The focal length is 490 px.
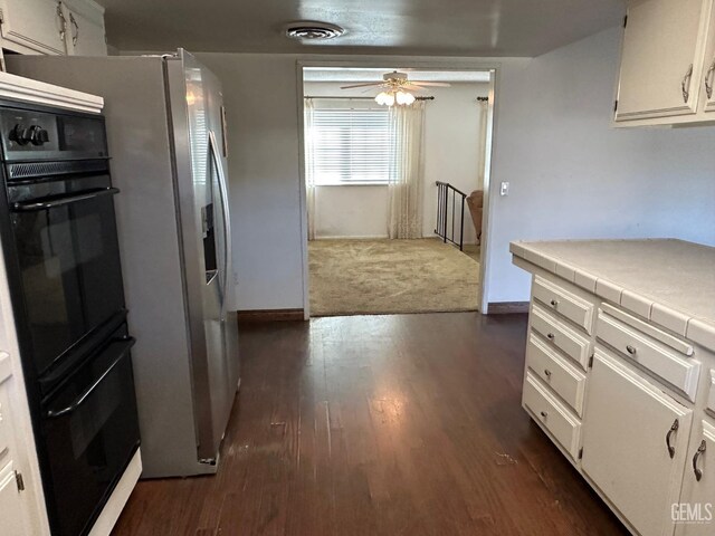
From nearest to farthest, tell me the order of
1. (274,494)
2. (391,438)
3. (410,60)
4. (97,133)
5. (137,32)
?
(97,133)
(274,494)
(391,438)
(137,32)
(410,60)

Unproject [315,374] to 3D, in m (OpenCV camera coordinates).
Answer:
(-0.27, 0.69, 3.19)

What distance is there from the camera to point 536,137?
4.13m

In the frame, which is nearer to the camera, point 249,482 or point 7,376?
point 7,376

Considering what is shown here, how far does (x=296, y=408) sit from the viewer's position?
2.76 meters

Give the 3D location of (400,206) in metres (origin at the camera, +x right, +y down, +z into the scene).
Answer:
(0.69, -1.00, 7.90)

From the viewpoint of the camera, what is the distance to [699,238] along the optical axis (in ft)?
14.8

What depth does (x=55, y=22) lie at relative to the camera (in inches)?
84.4

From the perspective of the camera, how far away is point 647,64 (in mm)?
2170

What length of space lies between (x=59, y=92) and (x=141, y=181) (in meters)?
0.47

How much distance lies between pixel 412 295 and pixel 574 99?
225 centimetres

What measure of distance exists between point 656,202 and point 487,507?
354cm

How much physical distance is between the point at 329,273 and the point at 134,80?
4.11 m

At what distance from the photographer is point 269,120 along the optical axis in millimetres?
3889

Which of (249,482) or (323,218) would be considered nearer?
(249,482)

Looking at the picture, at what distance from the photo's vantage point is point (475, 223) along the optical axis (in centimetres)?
715

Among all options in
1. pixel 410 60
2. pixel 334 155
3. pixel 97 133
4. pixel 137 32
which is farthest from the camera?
pixel 334 155

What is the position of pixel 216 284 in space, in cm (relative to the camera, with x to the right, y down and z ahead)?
(-66, 8, 228)

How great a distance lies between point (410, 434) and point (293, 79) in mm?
2783

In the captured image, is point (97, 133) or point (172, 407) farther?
point (172, 407)

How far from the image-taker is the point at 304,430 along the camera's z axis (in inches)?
99.7

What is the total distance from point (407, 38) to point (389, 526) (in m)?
2.90

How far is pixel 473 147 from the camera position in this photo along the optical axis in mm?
7832
